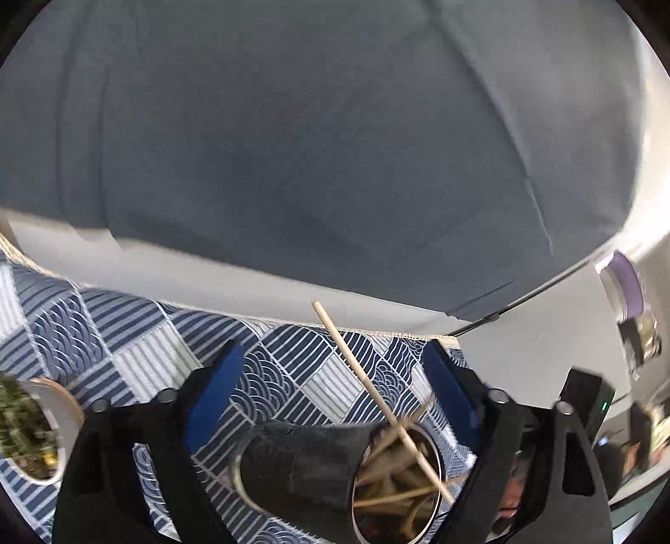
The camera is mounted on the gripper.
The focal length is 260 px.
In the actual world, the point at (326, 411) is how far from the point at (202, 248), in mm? 246
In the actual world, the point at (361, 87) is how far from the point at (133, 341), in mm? 282
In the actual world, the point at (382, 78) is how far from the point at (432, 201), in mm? 144
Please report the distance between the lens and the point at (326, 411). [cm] 29.7
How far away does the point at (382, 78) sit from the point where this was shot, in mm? 132
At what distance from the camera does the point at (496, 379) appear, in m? 0.720
